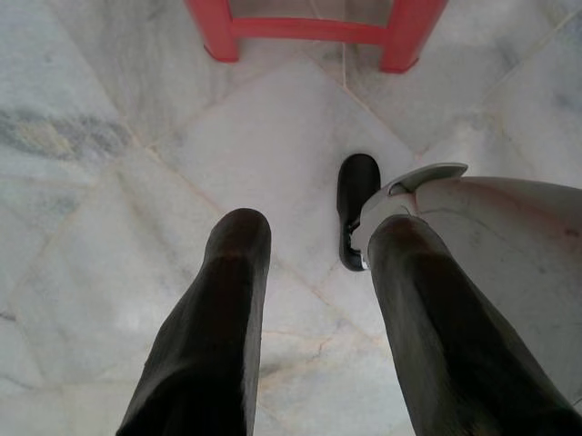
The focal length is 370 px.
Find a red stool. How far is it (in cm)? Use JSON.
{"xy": [413, 18], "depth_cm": 42.3}
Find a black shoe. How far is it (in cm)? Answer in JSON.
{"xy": [358, 181], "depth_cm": 61.3}
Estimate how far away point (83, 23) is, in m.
0.624
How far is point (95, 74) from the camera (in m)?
0.634
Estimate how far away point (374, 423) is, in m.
0.704
